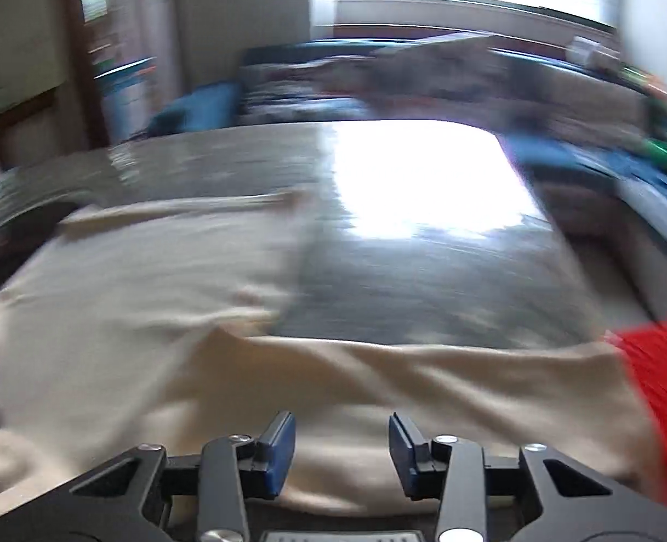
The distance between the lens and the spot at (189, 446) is 17.4 centimeters.
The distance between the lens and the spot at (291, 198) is 38.0 centimeters.
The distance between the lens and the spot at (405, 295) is 27.2 centimeters.
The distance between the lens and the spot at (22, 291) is 30.0 centimeters.
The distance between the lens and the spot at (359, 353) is 21.7 centimeters.
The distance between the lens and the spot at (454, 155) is 49.0 centimeters.
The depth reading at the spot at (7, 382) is 21.1 centimeters.
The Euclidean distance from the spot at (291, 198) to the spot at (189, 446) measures 25.6 centimeters.
